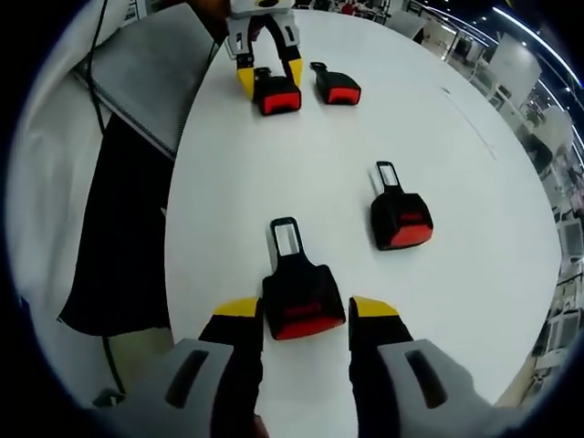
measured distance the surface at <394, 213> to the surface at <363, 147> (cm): 10.6
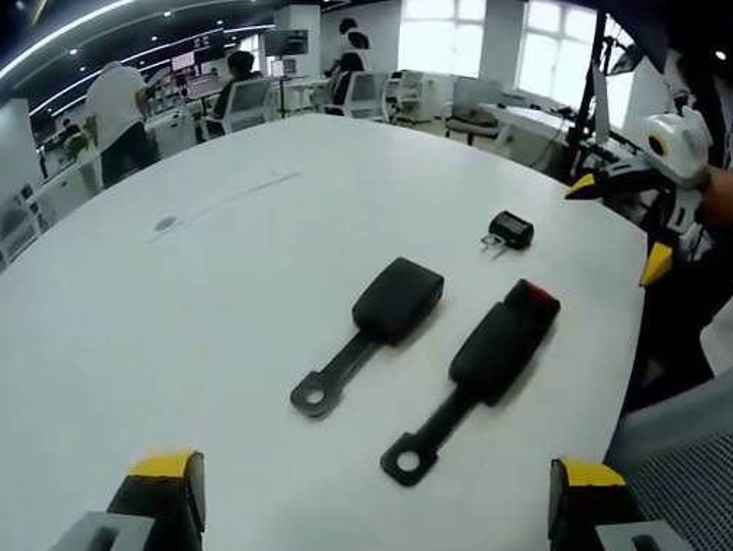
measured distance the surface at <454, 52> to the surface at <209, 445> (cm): 494.1
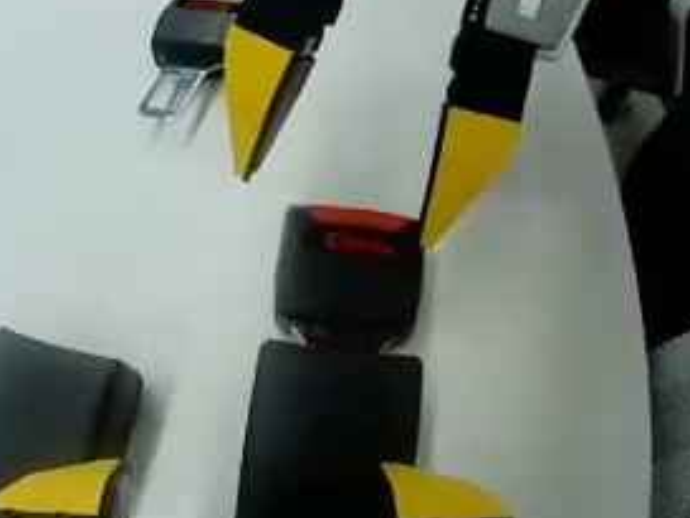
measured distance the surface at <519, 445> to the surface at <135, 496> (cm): 12.8
